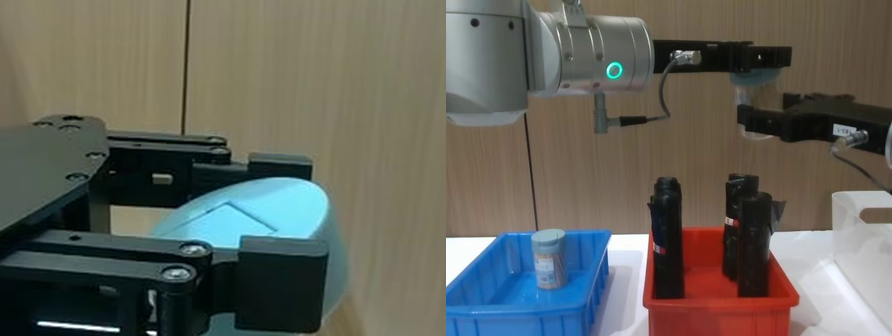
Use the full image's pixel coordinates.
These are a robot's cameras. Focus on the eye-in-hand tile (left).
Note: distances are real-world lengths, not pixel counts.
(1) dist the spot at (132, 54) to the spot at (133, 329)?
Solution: 24.2 inches.
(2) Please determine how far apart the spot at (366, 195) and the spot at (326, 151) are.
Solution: 2.2 inches.
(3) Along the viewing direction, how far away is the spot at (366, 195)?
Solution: 22.0 inches.
